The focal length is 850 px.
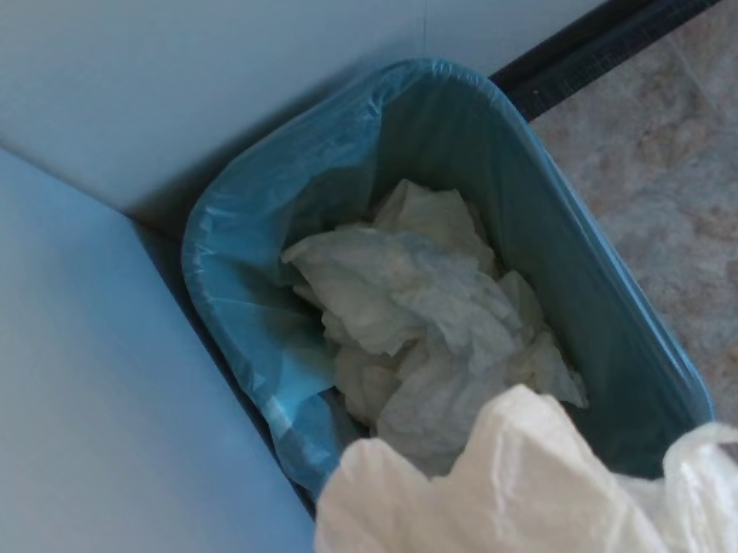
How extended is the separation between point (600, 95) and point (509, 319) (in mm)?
378

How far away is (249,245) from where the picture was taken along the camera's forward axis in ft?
2.187

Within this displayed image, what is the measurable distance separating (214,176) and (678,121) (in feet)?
1.895

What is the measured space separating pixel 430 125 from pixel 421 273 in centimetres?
12.4

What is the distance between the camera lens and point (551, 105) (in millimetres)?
964

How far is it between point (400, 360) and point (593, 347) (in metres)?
0.172

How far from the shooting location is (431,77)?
605mm

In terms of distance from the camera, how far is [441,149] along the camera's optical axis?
70.0cm

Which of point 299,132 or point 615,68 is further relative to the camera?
point 615,68

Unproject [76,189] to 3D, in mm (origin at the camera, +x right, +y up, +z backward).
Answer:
(-175, 52, -520)

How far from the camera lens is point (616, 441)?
68.3 centimetres

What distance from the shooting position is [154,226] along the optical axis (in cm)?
65.8

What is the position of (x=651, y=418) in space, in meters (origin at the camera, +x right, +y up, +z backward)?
(0.208, -0.105, -0.621)

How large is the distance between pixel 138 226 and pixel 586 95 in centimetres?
57.1

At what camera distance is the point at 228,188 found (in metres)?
0.594

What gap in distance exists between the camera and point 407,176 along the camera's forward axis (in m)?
0.762

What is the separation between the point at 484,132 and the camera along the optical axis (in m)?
0.638

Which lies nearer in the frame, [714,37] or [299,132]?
[299,132]

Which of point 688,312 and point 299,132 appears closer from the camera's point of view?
point 299,132

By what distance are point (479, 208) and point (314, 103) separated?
0.182 meters

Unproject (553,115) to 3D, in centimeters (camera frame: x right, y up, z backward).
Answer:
(21.0, 18.2, -97.1)
